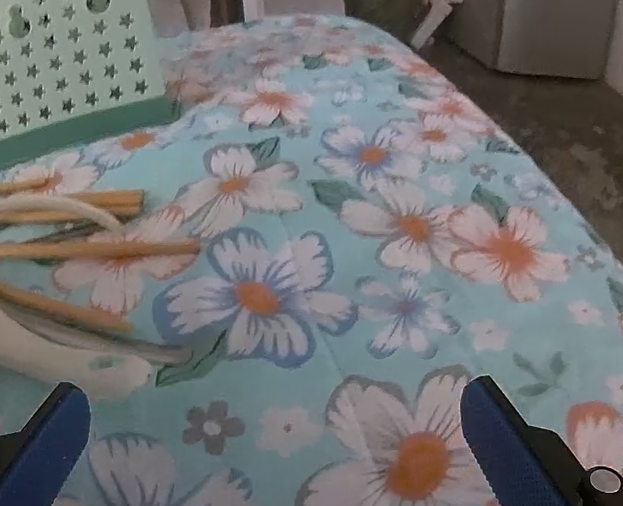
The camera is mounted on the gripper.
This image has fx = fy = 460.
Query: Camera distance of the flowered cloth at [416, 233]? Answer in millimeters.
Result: It's roughly 217 mm from the lens.
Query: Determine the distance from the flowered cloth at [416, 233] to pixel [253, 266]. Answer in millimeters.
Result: That's roughly 80 mm.
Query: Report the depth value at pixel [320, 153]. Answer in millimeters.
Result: Approximately 265 mm.
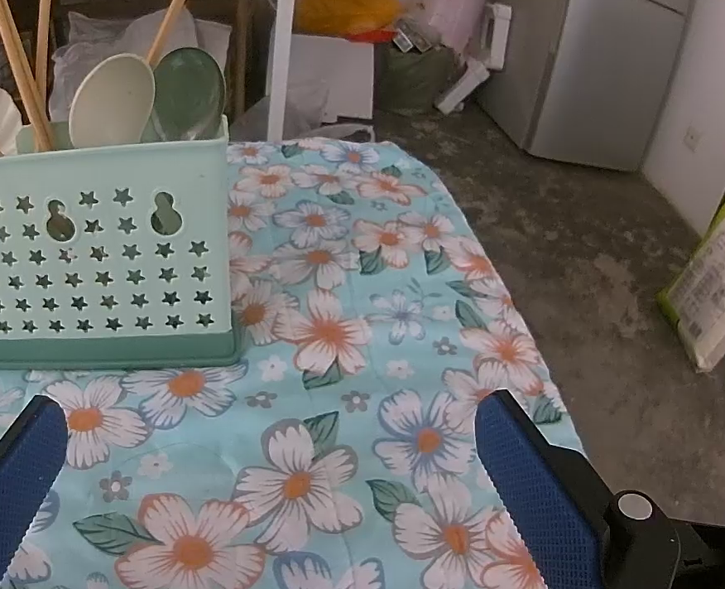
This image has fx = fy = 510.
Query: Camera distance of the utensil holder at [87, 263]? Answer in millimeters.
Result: It's roughly 244 mm from the lens.
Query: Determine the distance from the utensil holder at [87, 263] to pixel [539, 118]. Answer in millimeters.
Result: That's roughly 1800 mm.
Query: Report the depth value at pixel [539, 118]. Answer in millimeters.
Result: Approximately 1725 mm.
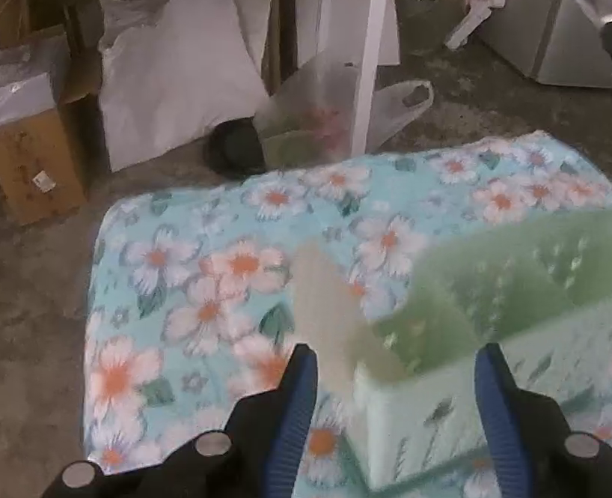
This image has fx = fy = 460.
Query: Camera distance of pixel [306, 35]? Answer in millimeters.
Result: It's roughly 1476 mm from the lens.
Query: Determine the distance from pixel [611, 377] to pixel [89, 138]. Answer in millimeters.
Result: That's roughly 1377 mm.
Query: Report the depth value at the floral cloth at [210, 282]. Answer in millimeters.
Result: Approximately 366 mm.
